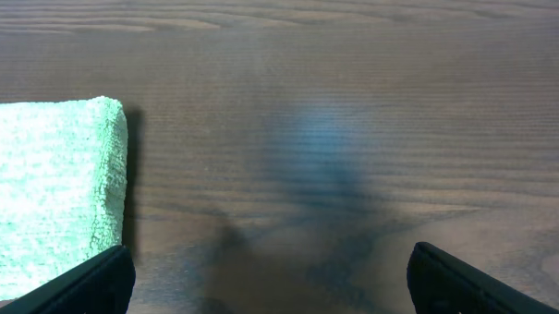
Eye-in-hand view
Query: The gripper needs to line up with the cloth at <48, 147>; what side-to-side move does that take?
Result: left by 12.2cm
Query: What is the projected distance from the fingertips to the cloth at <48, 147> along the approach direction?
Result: 8.1cm
